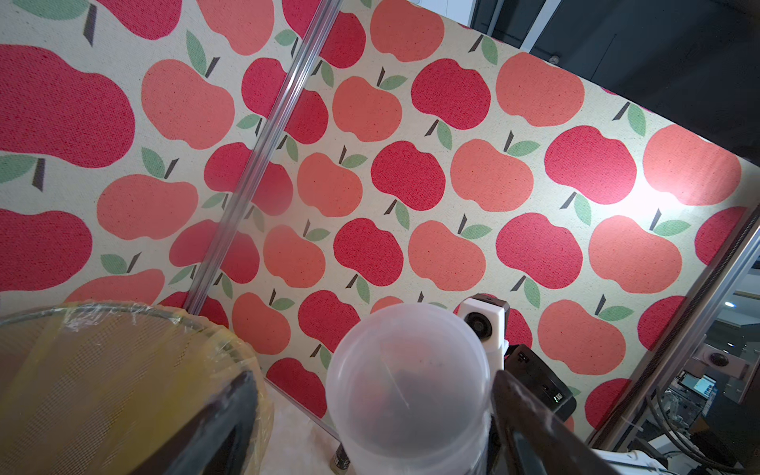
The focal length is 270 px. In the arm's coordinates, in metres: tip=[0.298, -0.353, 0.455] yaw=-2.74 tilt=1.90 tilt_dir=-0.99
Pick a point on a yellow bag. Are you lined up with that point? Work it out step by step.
Yellow bag: pixel (124, 350)
Spot straight below the gripper: (355, 420)
Error right in the picture ≈ -0.203 m
Error up in the picture ≈ 0.189 m
Picture right, in the arm's axes = (cos(yaw), sin(yaw)) = (cos(-2.74), sin(-2.74)) = (-0.920, -0.391)
Picture up, in the arm's axes = (-sin(yaw), cos(yaw)) = (0.391, -0.920)
Move = error right × picture right + error up × picture up = -0.203 × (-0.920, -0.391) + 0.189 × (0.391, -0.920) = (0.261, -0.095) m
New position = tip + move = (0.298, -0.353) + (0.261, -0.095) = (0.559, -0.448) m
Distance to move = √(0.261² + (-0.095)²) = 0.278 m
Lined up (within 0.02 m)? 0.278 ≥ 0.02, so no
